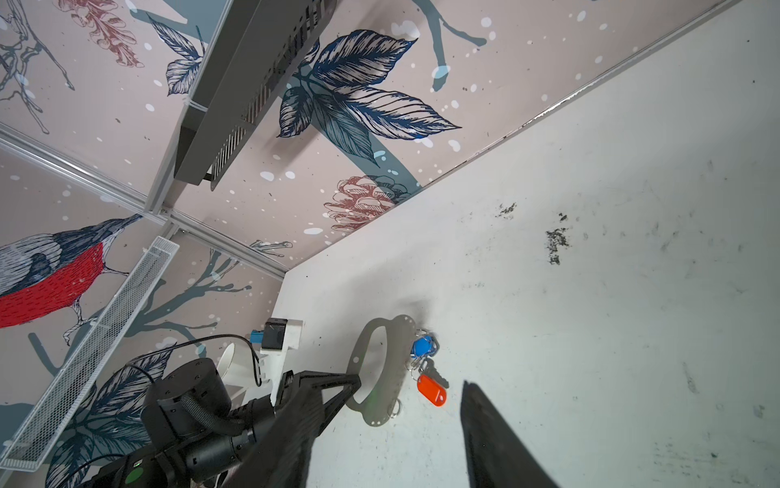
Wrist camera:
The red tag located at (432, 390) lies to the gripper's right.
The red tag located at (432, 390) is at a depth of 0.360 meters.
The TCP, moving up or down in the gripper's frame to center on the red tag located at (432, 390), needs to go 0.239 meters down.
